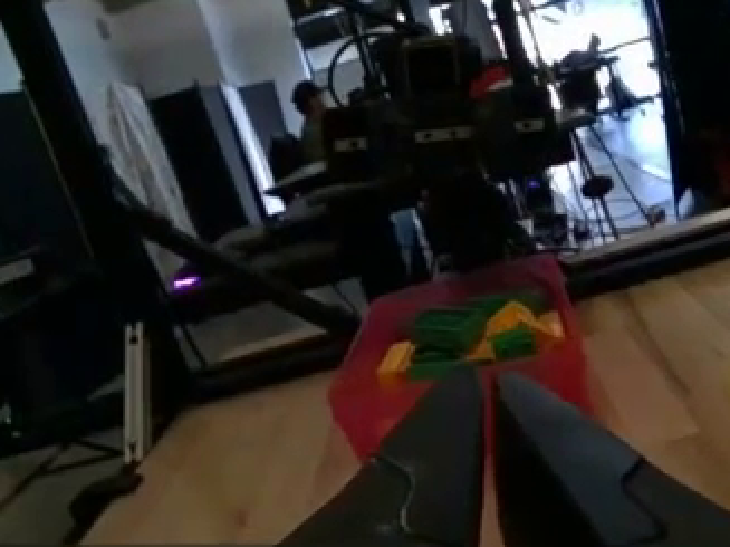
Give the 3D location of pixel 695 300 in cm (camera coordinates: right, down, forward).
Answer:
(30.2, 2.5, 64.0)

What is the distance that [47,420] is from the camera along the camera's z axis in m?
0.865

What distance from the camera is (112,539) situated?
0.573 meters

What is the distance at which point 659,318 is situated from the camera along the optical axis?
2.079 feet

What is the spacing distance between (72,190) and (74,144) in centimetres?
4.8

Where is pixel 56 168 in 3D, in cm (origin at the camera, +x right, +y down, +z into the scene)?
(-30.7, -10.5, 75.2)

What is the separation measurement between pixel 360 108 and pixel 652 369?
304 millimetres

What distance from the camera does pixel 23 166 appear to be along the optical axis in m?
3.718

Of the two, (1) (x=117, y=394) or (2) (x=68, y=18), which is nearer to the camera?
(1) (x=117, y=394)

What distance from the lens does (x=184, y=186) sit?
5196mm

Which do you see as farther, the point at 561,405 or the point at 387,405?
the point at 387,405

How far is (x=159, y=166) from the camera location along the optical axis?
206.81 inches

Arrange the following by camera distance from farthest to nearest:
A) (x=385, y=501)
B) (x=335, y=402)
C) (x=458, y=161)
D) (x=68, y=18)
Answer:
(x=68, y=18) > (x=458, y=161) > (x=335, y=402) > (x=385, y=501)

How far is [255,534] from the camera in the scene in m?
0.511

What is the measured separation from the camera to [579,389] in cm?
49.0

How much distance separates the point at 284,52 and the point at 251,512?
16.936 ft

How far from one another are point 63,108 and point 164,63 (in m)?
4.946

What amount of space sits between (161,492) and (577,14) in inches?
174.77

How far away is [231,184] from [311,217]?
3.880 metres

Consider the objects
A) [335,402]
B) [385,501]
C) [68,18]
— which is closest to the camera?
[385,501]

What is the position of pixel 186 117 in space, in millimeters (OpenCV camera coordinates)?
(-1235, -1091, 5184)

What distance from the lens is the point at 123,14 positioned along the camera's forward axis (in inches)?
209.35

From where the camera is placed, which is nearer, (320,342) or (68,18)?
(320,342)
